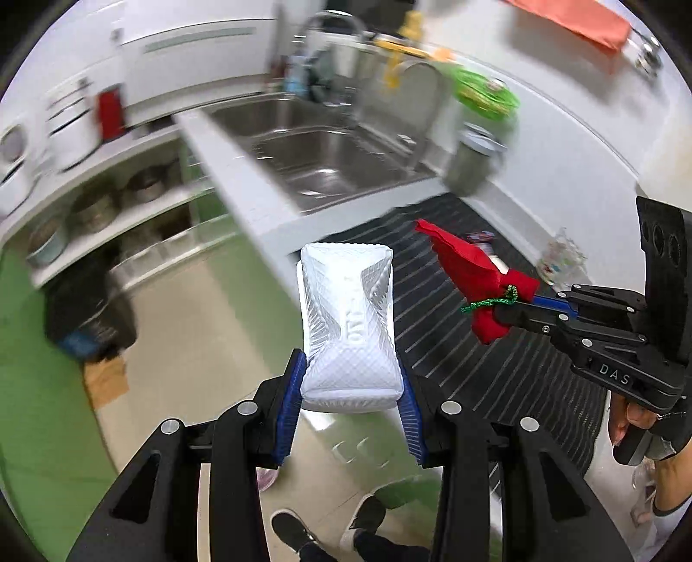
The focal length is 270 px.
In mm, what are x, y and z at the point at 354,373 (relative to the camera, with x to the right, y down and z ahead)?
(2, 30, 96)

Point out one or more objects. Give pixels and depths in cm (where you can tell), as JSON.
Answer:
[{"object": "crinkled clear wrapper", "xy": [560, 260]}, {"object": "dark bin", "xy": [87, 320]}, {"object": "white embossed plastic tray", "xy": [348, 329], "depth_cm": 9.5}, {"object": "metal canister", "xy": [472, 160], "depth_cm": 49.7}, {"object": "steel sink", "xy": [329, 151], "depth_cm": 71.4}, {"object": "green strainer", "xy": [485, 93], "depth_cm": 39.4}]

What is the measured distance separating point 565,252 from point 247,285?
748 mm

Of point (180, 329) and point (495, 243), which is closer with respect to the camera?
point (495, 243)

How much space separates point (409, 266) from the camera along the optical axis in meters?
0.403

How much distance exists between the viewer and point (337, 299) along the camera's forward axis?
0.316 ft

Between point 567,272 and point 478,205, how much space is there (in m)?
0.272

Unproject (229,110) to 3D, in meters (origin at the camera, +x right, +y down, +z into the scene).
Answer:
(-0.441, -0.667, 0.733)

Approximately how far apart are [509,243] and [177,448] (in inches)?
25.14

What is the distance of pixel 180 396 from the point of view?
903 millimetres

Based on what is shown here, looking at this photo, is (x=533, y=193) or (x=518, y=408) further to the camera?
(x=533, y=193)

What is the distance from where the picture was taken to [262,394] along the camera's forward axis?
0.288 ft

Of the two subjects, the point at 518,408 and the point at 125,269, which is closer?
the point at 518,408

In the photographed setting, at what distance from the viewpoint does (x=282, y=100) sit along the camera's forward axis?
0.825 metres

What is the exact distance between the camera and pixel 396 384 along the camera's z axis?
0.098 meters

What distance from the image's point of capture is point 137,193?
863mm

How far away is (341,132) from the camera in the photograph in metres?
0.676

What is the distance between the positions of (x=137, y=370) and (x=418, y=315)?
1247 mm
